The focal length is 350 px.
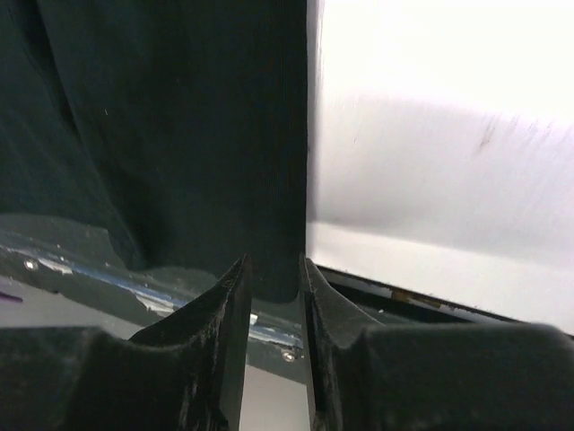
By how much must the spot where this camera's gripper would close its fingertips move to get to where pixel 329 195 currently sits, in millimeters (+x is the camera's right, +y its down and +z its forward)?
(23, -29, 4)

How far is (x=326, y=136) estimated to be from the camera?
0.443 ft

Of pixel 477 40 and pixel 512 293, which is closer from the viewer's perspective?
pixel 477 40

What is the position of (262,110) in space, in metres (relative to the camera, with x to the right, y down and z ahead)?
(-0.010, -0.039, 0.130)

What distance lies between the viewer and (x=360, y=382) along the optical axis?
4.1cm

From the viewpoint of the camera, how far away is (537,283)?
14.7 cm

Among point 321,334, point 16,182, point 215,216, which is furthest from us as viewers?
point 16,182

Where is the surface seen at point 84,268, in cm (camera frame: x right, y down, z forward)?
(-16.7, 4.1, 28.4)

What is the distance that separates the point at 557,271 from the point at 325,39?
128 mm

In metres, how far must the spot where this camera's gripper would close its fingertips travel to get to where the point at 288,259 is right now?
0.034

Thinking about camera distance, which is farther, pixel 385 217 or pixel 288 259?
pixel 288 259

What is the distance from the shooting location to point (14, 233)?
11.23 inches

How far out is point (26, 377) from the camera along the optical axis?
3.1 centimetres

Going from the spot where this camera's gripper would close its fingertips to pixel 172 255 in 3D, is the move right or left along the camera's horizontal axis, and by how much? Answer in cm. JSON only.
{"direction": "left", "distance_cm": 6.4}

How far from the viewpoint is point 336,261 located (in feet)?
0.590

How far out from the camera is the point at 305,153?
0.138 m

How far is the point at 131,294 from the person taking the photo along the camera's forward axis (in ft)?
0.921

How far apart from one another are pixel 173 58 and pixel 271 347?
0.205 meters

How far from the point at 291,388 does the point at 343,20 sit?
28.3 centimetres

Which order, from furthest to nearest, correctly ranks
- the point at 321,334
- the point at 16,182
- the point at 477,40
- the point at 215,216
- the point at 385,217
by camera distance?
the point at 16,182 → the point at 215,216 → the point at 385,217 → the point at 477,40 → the point at 321,334

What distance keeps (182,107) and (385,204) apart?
0.092 meters

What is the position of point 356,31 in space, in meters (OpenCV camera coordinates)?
(0.021, -0.057, 0.108)

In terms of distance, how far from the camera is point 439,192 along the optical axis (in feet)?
0.443

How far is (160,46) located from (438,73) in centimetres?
9.6

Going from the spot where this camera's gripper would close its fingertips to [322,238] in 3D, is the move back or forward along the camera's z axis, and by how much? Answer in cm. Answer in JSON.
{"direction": "forward", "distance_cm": 2.3}

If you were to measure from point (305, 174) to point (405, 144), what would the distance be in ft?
0.135

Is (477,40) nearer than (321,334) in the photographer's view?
No
